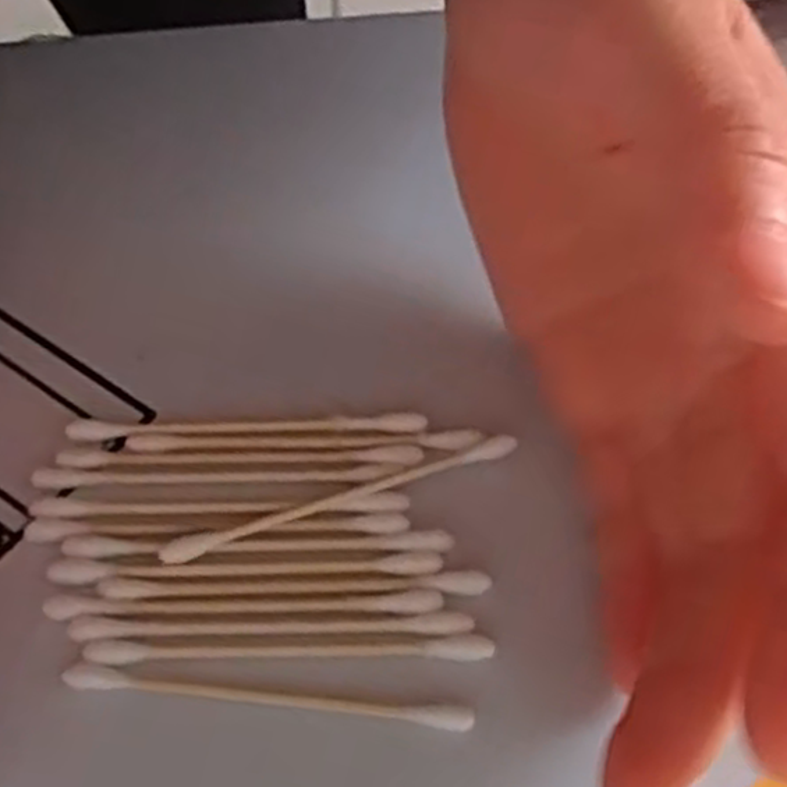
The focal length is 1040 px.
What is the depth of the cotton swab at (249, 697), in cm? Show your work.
Opposite edges: (64, 672), (474, 719)
Actual span ≈ 7.2 cm
Span in the image = sqrt((474 - 64)^2 + (719 - 672)^2) = 413 px
Depth = focal length * actual span / span in the image = 1040 * 7.2 / 413 = 18.1 cm
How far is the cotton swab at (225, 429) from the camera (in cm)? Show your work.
Opposite edges: (65, 431), (429, 424)
Actual span ≈ 7.3 cm
Span in the image = sqrt((429 - 65)^2 + (431 - 424)^2) = 364 px
Depth = focal length * actual span / span in the image = 1040 * 7.3 / 364 = 20.9 cm
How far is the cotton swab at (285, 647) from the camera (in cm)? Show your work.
Opposite edges: (80, 650), (493, 647)
Actual span ≈ 7.3 cm
Span in the image = sqrt((493 - 80)^2 + (650 - 647)^2) = 413 px
Depth = focal length * actual span / span in the image = 1040 * 7.3 / 413 = 18.4 cm
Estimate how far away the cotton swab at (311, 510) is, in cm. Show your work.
Opposite edges: (159, 553), (502, 435)
Actual span ≈ 6.9 cm
Span in the image = sqrt((502 - 159)^2 + (553 - 435)^2) = 363 px
Depth = focal length * actual span / span in the image = 1040 * 6.9 / 363 = 19.8 cm
